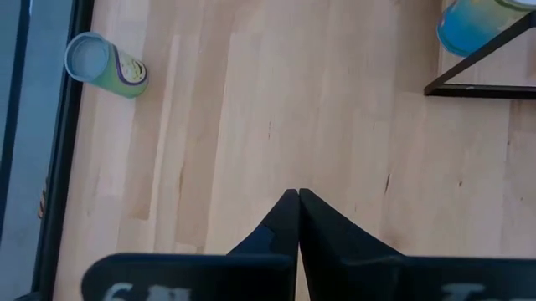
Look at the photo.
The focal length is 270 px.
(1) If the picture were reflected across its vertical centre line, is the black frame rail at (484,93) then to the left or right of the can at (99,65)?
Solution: left
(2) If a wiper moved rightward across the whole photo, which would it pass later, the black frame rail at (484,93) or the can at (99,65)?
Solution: the black frame rail
